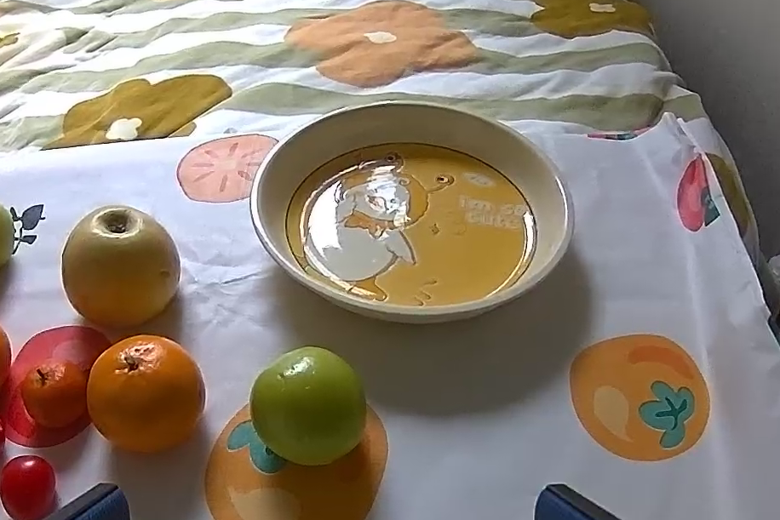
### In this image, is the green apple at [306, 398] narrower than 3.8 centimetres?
no

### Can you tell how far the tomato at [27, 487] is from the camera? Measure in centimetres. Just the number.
28.4

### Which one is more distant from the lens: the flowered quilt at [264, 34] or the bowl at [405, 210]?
flowered quilt

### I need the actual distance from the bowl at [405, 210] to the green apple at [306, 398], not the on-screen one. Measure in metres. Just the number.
0.172

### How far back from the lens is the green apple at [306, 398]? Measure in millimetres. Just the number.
283

